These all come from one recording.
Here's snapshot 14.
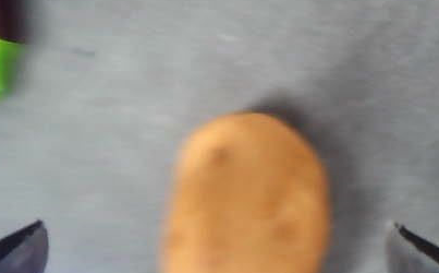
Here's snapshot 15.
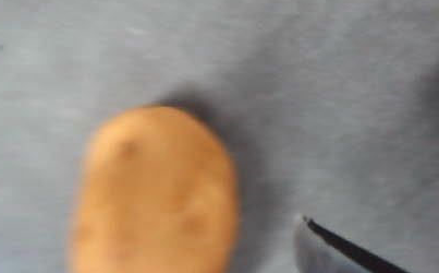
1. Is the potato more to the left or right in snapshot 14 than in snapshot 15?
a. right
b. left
a. right
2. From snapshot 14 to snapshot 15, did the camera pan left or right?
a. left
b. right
b. right
